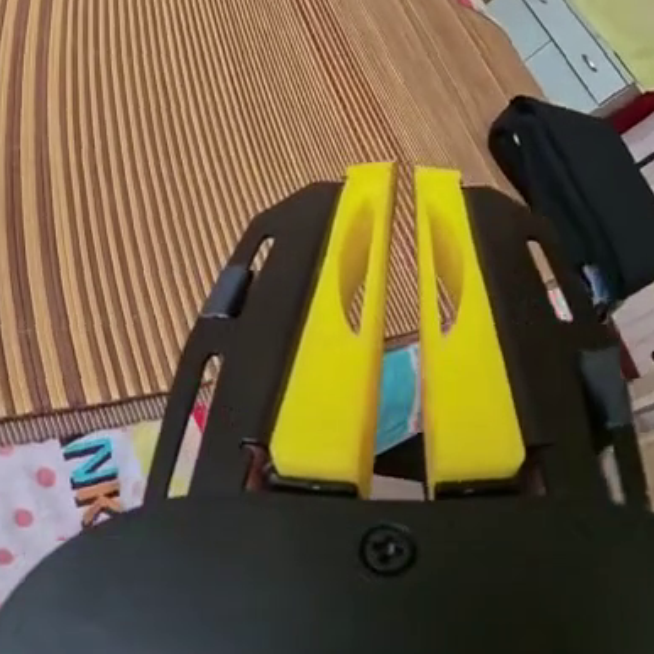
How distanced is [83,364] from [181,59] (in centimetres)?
30.4

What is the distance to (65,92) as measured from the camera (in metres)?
0.315

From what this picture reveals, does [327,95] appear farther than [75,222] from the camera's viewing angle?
Yes

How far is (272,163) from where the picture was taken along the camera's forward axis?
447mm

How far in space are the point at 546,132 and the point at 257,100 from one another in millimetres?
677

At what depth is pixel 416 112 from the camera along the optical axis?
2.373ft

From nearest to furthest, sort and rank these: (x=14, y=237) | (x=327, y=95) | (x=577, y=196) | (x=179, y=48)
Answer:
(x=14, y=237)
(x=179, y=48)
(x=327, y=95)
(x=577, y=196)

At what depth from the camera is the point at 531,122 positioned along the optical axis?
0.859m

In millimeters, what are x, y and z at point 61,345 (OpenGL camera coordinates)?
(-159, -20, -272)

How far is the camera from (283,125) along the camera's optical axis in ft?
1.567

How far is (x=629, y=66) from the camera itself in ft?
6.672

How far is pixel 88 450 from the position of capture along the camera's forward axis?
0.270 meters

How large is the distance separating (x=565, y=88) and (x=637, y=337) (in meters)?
1.705

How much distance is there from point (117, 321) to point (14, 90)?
18.8 centimetres

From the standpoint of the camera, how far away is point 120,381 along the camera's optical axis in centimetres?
29.1

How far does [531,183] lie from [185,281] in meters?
0.831

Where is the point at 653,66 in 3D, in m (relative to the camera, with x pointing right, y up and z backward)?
(1.831, 1.365, -1.946)

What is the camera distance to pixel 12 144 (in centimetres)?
27.9

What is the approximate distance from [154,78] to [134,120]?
0.192ft

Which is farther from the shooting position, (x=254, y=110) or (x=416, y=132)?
(x=416, y=132)

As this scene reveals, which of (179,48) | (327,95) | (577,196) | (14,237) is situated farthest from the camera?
(577,196)

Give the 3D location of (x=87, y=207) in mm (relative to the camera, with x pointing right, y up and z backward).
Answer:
(-170, 73, -307)

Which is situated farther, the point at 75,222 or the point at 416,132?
the point at 416,132
